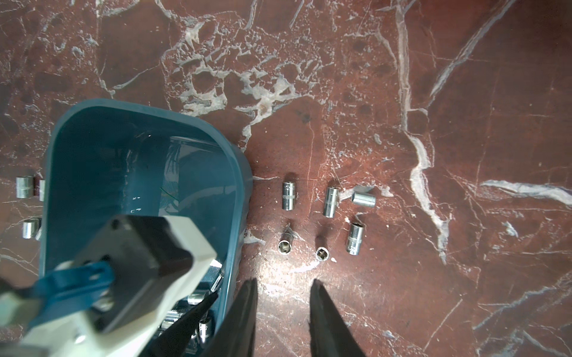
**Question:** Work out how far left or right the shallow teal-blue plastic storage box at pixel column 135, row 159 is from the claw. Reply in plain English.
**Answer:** The lateral move that lines the hand up with the shallow teal-blue plastic storage box at pixel column 135, row 159 is 16.1 cm to the left.

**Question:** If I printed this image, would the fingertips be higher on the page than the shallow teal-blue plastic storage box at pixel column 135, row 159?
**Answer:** No.

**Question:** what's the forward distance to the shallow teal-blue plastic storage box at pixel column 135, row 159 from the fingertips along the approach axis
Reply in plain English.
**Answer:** The fingertips would draw even with the shallow teal-blue plastic storage box at pixel column 135, row 159 after a forward move of 14.0 cm.

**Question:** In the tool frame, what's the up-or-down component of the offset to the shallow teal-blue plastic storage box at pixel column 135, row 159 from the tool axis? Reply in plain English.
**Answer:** In the wrist camera image, the vertical offset of the shallow teal-blue plastic storage box at pixel column 135, row 159 from the gripper's pointing line is 0.5 cm up.

